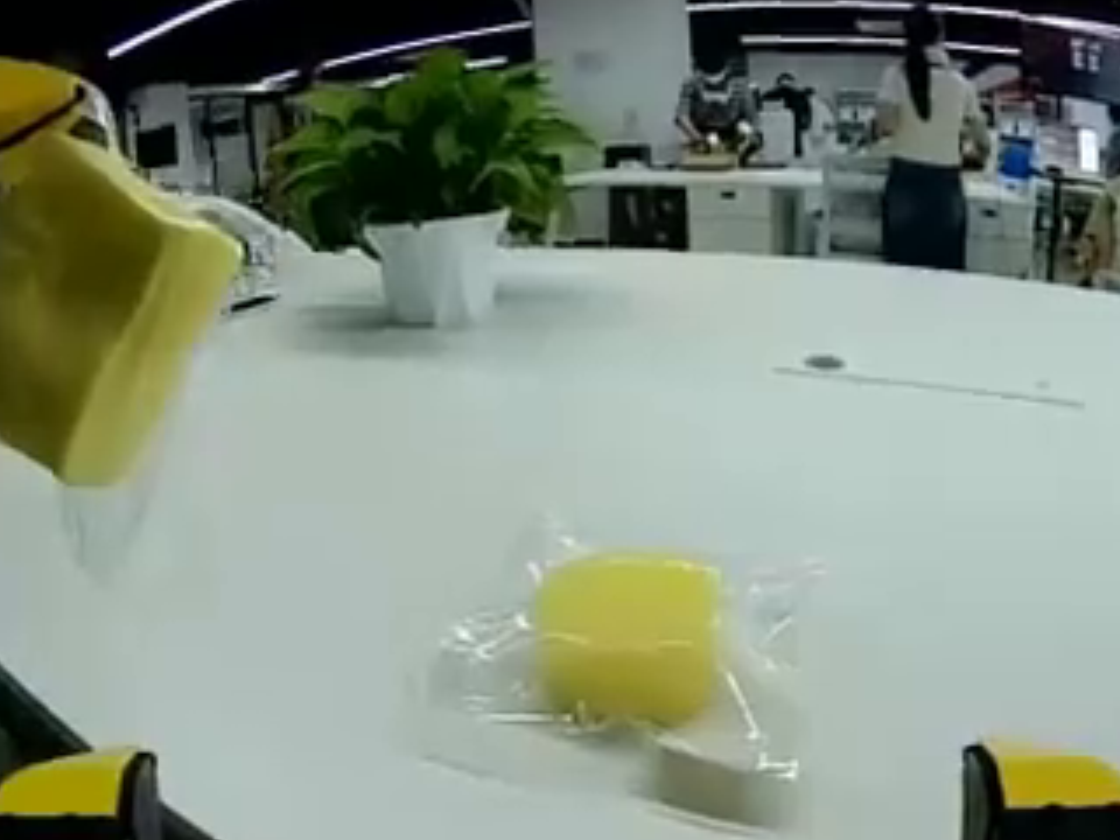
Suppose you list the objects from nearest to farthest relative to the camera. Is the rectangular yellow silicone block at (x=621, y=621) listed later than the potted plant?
no

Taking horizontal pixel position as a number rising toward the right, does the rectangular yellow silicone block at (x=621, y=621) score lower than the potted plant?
no

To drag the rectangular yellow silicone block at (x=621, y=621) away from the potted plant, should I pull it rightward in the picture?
yes

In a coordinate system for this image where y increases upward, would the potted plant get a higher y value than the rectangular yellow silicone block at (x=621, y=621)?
yes

